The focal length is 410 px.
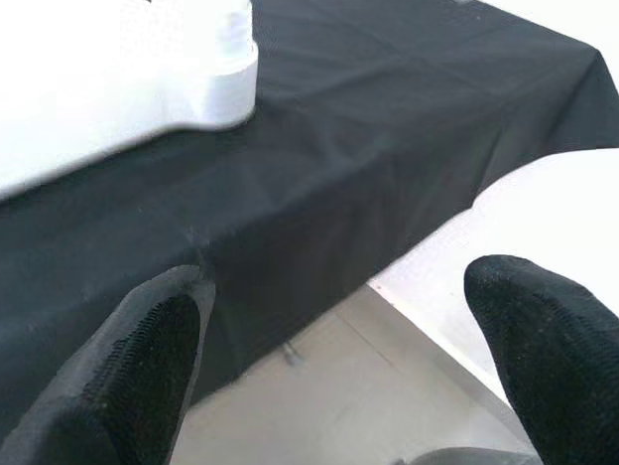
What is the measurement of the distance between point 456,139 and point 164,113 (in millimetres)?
223

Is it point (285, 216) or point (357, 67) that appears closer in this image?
point (285, 216)

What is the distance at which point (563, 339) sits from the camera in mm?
68

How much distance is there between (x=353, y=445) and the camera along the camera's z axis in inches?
35.37

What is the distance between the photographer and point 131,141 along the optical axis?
0.771ft

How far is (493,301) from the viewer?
0.089 m

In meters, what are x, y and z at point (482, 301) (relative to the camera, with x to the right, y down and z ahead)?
(0.040, 0.016, 0.093)

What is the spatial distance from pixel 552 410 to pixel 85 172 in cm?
24.4

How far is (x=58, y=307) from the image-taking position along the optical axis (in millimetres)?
180

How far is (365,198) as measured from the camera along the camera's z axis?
0.904 ft

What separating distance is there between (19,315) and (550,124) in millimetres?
487

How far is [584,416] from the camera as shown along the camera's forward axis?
0.063 metres

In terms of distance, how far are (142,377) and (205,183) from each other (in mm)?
185

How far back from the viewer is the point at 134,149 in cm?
25.0

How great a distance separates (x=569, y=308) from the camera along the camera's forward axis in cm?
7.0

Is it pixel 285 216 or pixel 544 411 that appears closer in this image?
pixel 544 411

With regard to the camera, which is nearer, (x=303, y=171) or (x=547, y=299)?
(x=547, y=299)

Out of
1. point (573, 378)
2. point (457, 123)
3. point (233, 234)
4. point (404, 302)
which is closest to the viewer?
point (573, 378)

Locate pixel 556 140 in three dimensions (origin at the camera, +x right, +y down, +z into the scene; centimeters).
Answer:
(28.7, -10.7, 46.6)

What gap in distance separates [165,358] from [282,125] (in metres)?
0.239

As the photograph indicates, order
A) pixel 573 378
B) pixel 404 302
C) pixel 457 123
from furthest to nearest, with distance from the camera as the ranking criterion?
pixel 404 302 > pixel 457 123 > pixel 573 378

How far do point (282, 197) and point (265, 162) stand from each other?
3.2cm

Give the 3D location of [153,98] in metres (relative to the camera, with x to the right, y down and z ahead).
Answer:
(-0.087, -0.074, 0.225)
